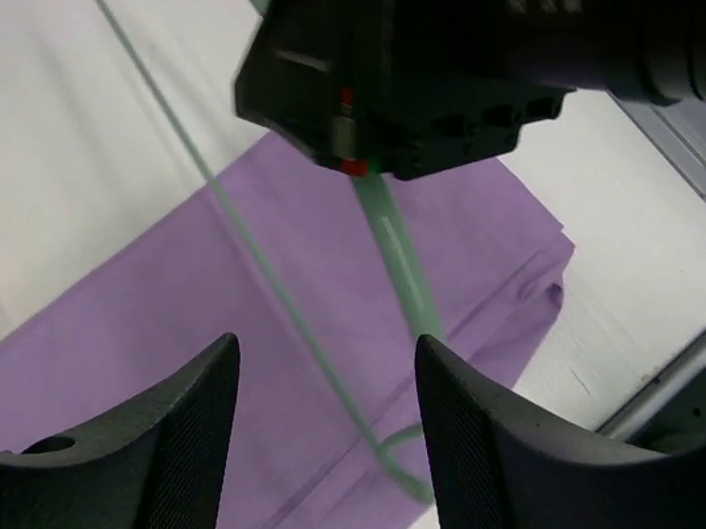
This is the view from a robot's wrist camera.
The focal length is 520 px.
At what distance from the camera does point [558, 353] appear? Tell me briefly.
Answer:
39.8 cm from the camera.
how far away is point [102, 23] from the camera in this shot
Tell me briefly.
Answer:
Point [102, 23] sits about 43.7 cm away.
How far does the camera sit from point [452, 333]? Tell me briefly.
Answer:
It's about 36.6 cm away.
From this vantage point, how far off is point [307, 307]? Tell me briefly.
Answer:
Approximately 35.5 cm.
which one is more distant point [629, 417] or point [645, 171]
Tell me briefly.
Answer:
Probably point [645, 171].
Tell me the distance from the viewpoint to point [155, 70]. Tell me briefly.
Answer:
About 42.9 cm.
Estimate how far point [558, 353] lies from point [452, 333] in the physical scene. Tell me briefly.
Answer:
That's roughly 9.5 cm.
